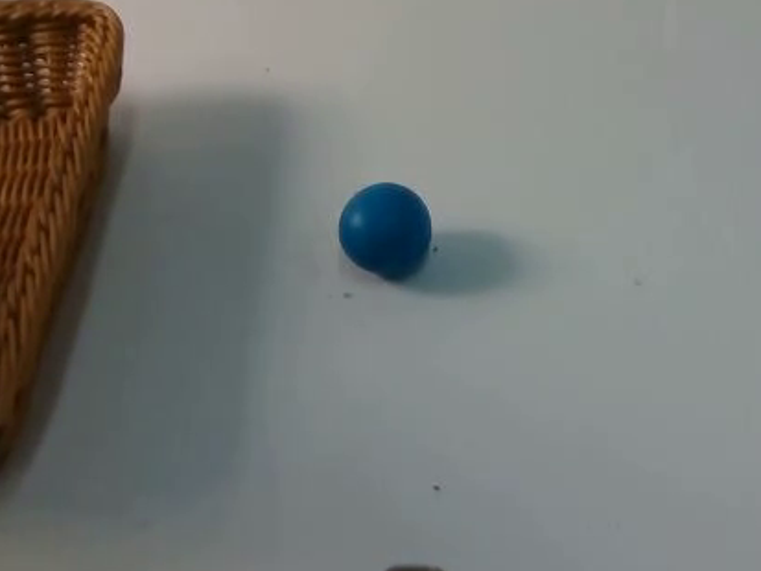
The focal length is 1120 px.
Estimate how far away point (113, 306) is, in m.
0.536
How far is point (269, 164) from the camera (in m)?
0.598
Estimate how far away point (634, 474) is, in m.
0.452
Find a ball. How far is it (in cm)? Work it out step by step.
Pixel: (386, 227)
Endpoints: (385, 183), (385, 277)
Apparent size = 277 − 183 = 94 px
Actual size ≈ 4.3 cm
Distance = focal length × actual size ÷ apparent size = 1120 × 4.3 ÷ 94 = 51.2 cm
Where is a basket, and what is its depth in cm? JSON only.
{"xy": [8, 83], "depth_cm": 61.5}
